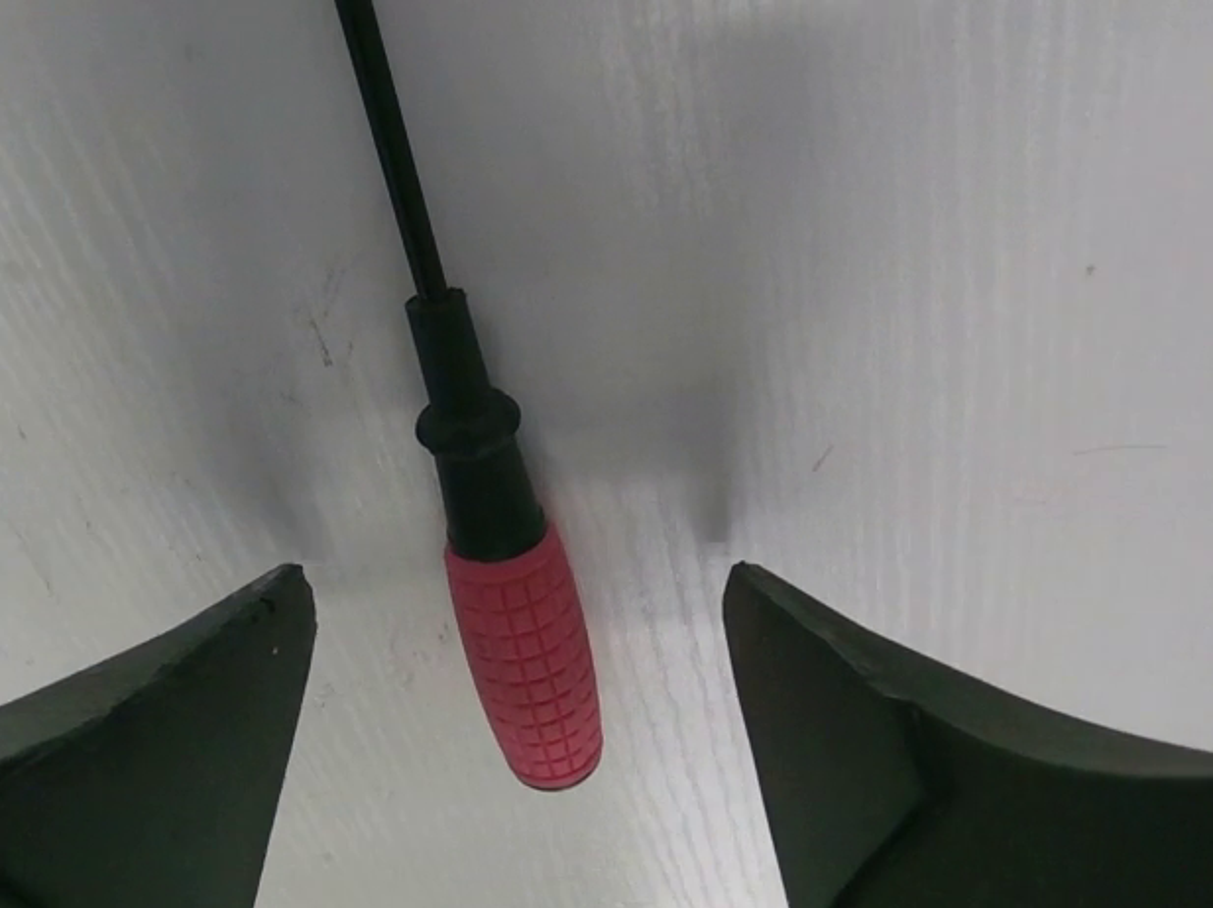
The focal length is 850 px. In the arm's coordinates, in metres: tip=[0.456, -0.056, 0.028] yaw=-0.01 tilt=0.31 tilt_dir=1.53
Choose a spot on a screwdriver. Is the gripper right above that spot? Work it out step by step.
Screwdriver: pixel (518, 649)
Spot straight below the gripper: (520, 577)
Gap right in the picture ≈ 0.000 m
Gap up in the picture ≈ -0.005 m
Picture right, in the arm's axes = (cos(yaw), sin(yaw)) = (cos(-0.01), sin(-0.01)) = (1.000, -0.010)
Picture up, in the arm's axes = (-sin(yaw), cos(yaw)) = (0.010, 1.000)
Move = gap right · picture right + gap up · picture up = 0.000 · (1.000, -0.010) + (-0.005) · (0.010, 1.000) = (0.000, -0.005) m
Goal = tip + move = (0.456, -0.056) + (0.000, -0.005) = (0.456, -0.061) m
Length of the move = √(0.000² + (-0.005)²) = 0.005 m
Lined up (within 0.02 m)? 0.005 < 0.02, so yes
